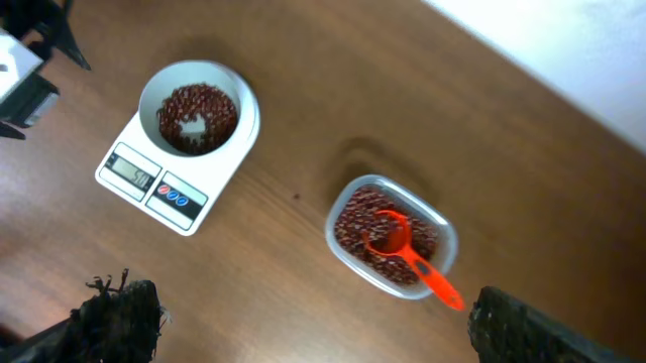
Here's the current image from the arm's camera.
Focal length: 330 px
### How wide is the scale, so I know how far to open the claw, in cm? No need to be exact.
14

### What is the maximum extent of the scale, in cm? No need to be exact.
22

